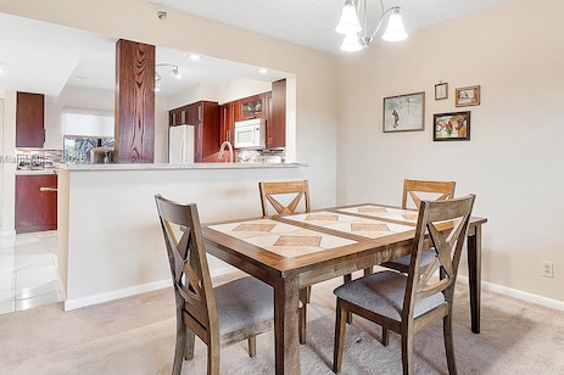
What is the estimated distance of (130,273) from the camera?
298 centimetres

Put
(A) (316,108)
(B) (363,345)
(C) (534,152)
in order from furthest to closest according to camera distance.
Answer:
(A) (316,108) → (C) (534,152) → (B) (363,345)

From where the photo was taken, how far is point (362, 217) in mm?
2241

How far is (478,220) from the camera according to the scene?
2.04m

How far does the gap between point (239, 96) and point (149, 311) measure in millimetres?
3413

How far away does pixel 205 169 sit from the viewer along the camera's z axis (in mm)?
3239

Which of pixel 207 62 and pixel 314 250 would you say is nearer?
pixel 314 250

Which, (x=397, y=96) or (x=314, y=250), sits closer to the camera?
(x=314, y=250)

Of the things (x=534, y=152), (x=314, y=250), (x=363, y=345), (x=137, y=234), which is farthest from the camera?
(x=137, y=234)

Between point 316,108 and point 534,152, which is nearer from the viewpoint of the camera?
point 534,152

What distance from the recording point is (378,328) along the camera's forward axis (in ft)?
7.51

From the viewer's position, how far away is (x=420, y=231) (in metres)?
1.41

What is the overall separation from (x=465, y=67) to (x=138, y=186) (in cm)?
293

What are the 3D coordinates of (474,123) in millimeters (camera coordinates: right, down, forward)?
(1669, -555, 2858)

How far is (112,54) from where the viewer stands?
3.63m

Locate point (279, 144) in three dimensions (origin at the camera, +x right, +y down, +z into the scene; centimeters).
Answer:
(-1, -53, 422)

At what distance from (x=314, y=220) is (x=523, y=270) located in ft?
6.00

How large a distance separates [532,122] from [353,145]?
1868 mm

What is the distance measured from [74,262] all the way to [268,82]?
2784 mm

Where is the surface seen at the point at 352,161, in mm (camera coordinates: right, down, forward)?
(835, -313, 4031)

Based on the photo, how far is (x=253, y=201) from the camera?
3576 millimetres

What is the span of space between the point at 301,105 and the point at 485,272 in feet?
8.01

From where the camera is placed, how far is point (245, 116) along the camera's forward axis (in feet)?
16.5
